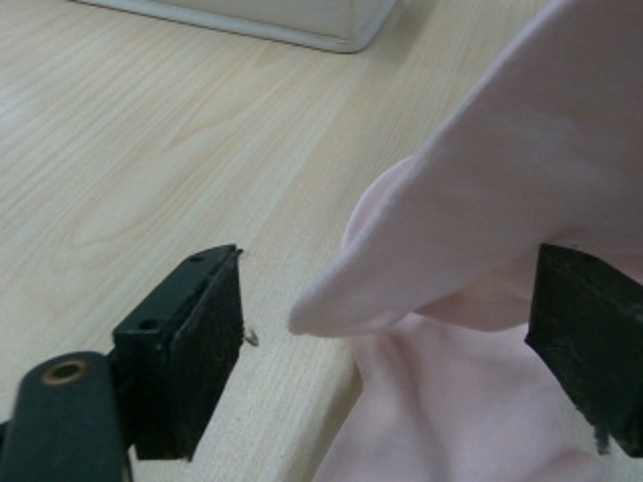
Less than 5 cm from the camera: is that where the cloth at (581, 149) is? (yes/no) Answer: No.
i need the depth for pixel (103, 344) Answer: Approximately 16.3 cm.
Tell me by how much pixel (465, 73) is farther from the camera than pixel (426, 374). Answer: Approximately 11.9 cm.
